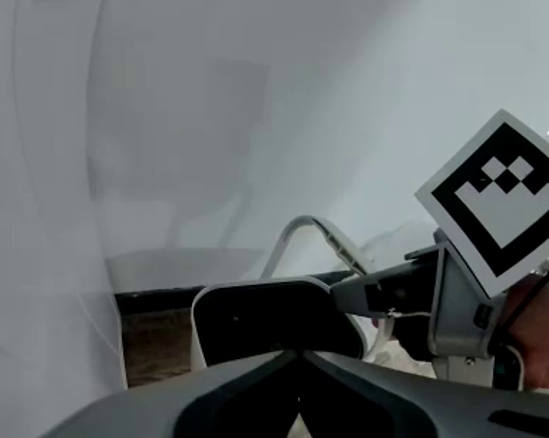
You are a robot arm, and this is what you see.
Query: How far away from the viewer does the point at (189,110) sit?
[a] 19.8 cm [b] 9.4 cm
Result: [a] 19.8 cm
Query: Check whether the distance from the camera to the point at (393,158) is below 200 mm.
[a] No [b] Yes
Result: [a] No
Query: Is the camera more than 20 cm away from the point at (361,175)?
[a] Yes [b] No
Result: [a] Yes
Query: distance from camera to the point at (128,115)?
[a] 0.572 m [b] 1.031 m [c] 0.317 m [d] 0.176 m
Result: [d] 0.176 m
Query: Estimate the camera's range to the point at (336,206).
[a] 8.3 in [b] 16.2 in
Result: [b] 16.2 in
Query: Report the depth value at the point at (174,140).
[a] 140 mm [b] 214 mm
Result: [b] 214 mm
